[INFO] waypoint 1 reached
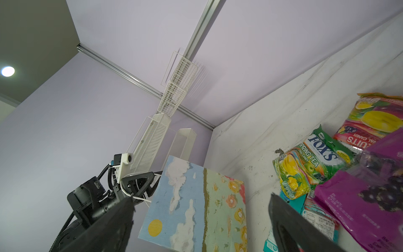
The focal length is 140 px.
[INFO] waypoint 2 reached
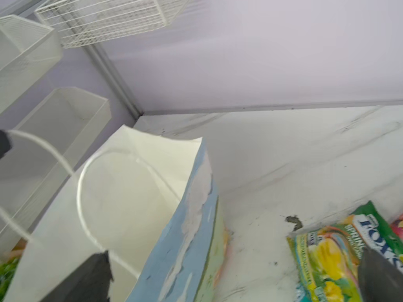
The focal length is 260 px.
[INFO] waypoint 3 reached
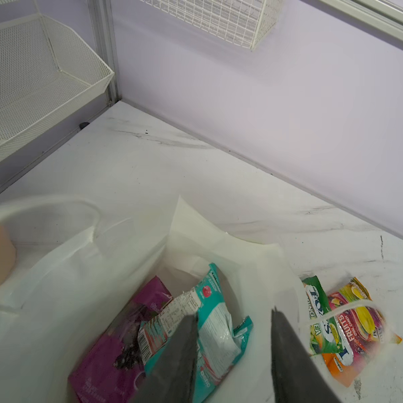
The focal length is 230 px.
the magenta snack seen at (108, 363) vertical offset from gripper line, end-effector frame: Down 20.8 centimetres.
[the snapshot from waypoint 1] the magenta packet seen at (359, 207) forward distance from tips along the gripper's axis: 5.9 centimetres.
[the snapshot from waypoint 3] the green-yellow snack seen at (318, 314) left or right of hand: Right.
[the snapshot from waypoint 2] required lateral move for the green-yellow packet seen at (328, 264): Right.
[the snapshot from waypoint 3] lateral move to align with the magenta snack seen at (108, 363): Left 15.4 centimetres.
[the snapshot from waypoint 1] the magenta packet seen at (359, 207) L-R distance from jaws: Right 21.0 centimetres.
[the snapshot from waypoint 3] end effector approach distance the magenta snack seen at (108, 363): 9.9 centimetres.
